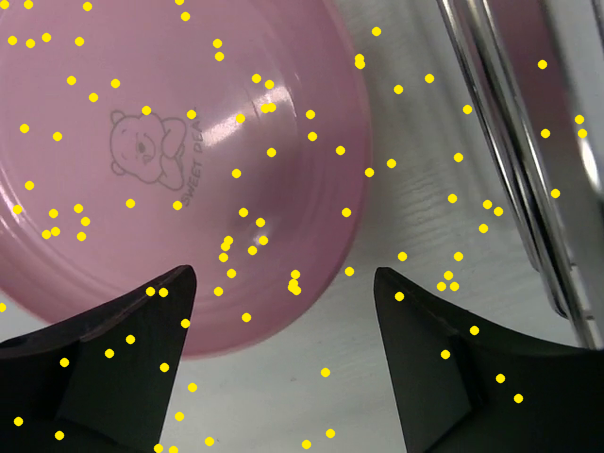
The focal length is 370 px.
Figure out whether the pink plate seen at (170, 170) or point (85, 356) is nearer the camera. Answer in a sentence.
When point (85, 356) and the pink plate seen at (170, 170) are compared by distance to the camera, the closer is point (85, 356).

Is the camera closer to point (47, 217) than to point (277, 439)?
Yes

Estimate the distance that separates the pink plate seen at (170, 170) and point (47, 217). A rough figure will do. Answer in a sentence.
The Euclidean distance from the pink plate seen at (170, 170) to point (47, 217) measures 3 inches.

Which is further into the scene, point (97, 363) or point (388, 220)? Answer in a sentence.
Of point (97, 363) and point (388, 220), the one sitting further away is point (388, 220).

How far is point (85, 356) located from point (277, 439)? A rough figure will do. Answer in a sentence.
The distance separating point (85, 356) and point (277, 439) is roughly 8 inches.

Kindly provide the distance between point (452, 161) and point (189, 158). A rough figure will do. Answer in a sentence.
A straight line from point (452, 161) to point (189, 158) would be 5 inches long.

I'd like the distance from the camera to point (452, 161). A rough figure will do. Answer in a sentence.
Point (452, 161) appears at a camera distance of 6 inches.

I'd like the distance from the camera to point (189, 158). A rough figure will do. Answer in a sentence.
The depth at point (189, 158) is 7 inches.

